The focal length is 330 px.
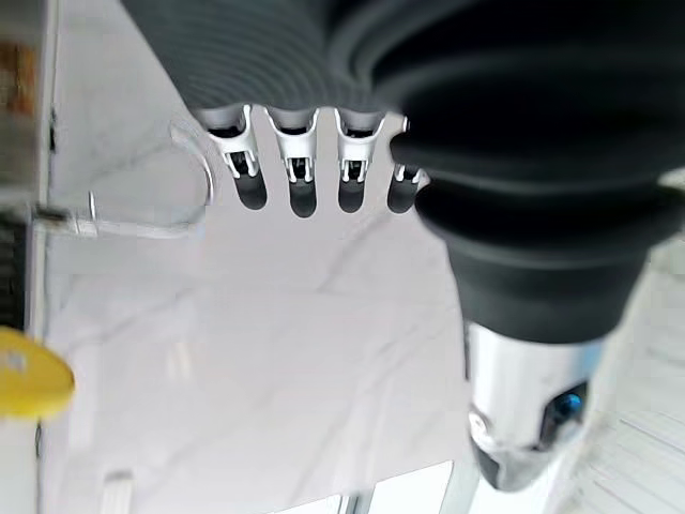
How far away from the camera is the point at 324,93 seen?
6.8 cm

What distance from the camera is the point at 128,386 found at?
83.5cm

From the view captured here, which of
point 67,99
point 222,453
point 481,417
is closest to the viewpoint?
point 481,417

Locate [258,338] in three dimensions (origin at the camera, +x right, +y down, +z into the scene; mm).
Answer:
(-264, 185, 969)

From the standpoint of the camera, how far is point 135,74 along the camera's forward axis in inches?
27.86

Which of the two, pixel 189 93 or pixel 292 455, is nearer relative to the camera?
pixel 189 93

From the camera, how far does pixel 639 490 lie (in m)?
1.97

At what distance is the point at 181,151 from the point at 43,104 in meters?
0.24

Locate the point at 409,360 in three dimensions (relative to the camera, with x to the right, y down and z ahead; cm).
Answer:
(23.4, 32.8, 128.2)

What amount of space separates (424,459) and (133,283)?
1.35 m

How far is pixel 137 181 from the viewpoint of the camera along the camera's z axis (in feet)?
2.46

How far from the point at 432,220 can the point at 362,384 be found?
3.945ft

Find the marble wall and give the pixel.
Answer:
(278, 364)

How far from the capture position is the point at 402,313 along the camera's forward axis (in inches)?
47.67

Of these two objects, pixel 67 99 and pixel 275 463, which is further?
pixel 275 463

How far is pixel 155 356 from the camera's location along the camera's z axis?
2.788ft

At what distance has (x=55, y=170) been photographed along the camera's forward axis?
67.5 cm

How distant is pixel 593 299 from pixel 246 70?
75 mm
